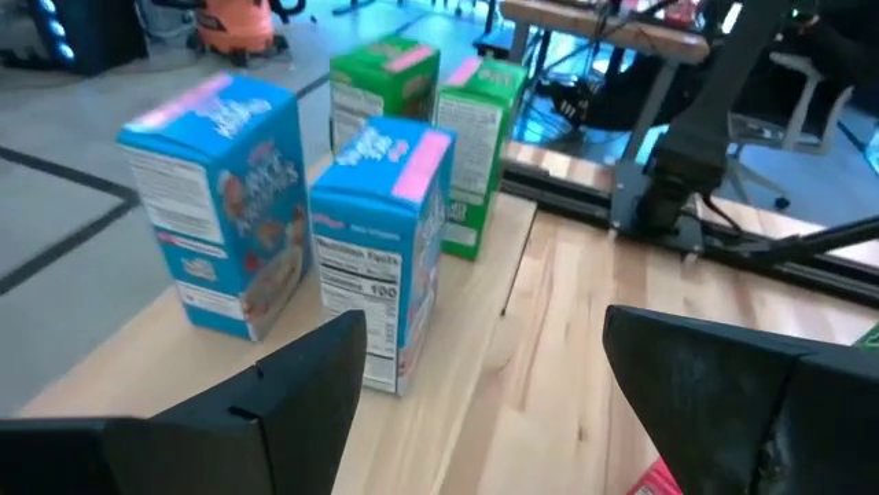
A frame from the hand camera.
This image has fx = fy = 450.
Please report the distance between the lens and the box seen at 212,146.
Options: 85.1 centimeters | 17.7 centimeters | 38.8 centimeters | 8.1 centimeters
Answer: 17.7 centimeters
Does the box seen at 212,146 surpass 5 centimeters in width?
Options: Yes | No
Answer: Yes
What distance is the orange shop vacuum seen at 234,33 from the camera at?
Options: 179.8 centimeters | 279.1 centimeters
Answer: 279.1 centimeters
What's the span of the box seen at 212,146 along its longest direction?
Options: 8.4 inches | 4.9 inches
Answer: 4.9 inches
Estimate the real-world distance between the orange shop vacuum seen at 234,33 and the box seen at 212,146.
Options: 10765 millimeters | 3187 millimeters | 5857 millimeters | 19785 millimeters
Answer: 3187 millimeters
